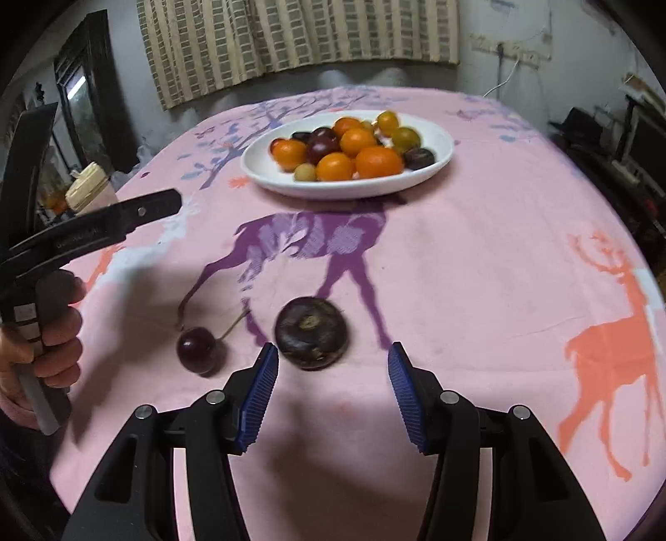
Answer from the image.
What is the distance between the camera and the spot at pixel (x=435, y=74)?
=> 29.8 inches.
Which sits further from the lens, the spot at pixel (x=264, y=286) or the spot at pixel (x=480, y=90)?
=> The spot at pixel (x=480, y=90).
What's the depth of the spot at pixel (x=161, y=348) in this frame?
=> 6.4 inches.
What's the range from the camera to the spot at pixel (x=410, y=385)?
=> 3.3 inches.
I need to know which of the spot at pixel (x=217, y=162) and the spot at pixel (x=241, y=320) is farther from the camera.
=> The spot at pixel (x=217, y=162).
